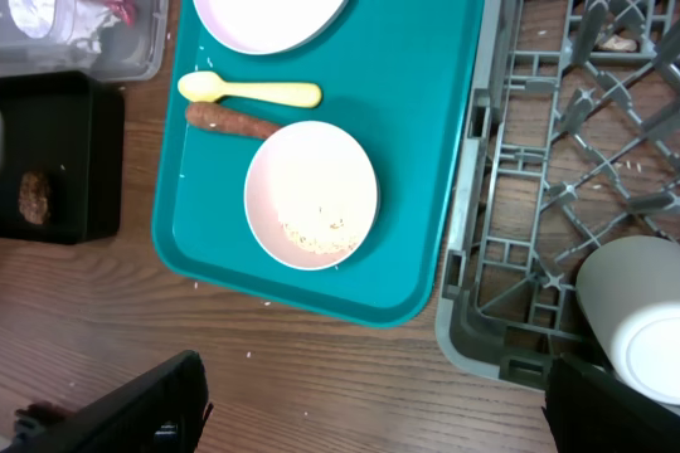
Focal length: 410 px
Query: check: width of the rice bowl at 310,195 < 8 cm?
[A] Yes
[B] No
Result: B
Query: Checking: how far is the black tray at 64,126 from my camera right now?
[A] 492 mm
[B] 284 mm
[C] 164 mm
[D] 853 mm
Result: A
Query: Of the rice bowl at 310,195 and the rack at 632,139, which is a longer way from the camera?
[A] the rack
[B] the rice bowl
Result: B
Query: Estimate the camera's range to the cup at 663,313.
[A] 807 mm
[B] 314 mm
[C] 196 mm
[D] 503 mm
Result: C
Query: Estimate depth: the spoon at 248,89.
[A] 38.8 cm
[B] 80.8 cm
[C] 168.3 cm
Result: A
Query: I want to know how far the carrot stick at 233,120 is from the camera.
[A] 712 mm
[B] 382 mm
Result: B
